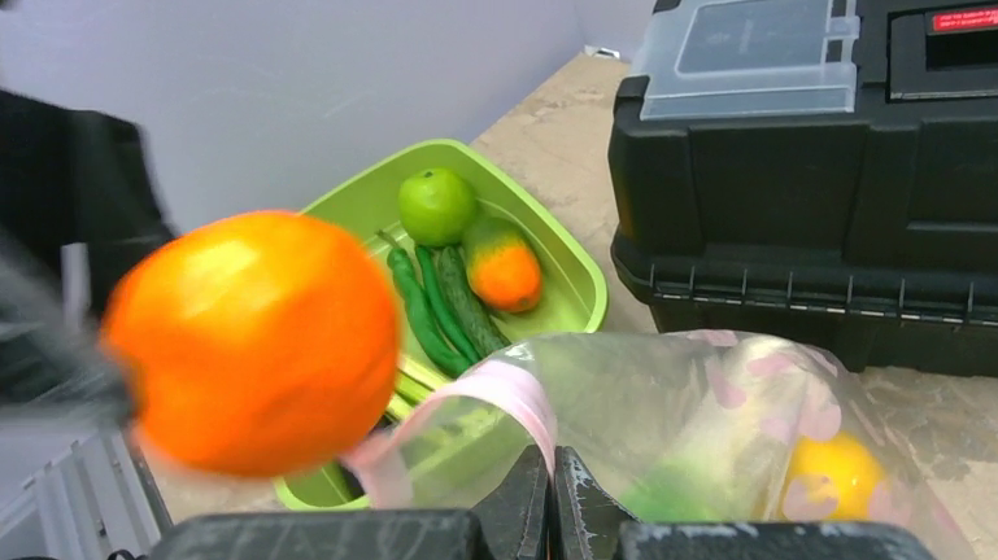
Operator: I'm curious how wide the green apple is.
Robot: About 0.078 m
Operator: Work out whether the green apple or the yellow fruit is the more distant one.
Robot: The green apple
